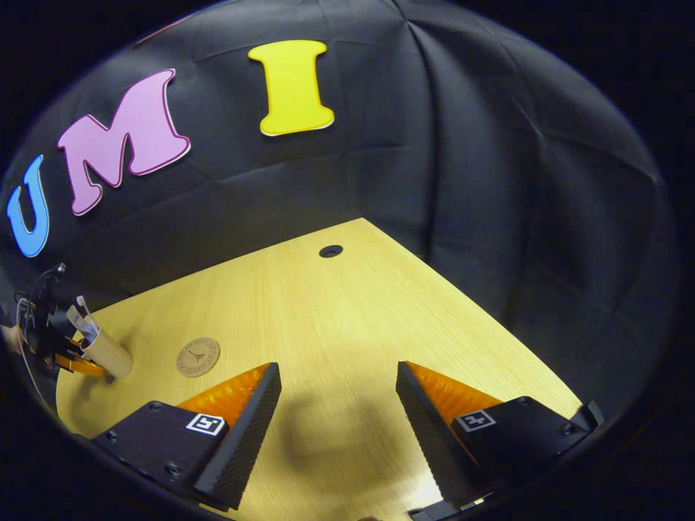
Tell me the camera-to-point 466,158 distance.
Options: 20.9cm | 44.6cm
44.6cm
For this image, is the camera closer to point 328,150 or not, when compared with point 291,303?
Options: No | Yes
No
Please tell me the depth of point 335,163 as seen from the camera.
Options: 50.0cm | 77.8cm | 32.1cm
50.0cm
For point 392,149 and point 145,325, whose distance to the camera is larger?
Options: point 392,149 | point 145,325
point 392,149
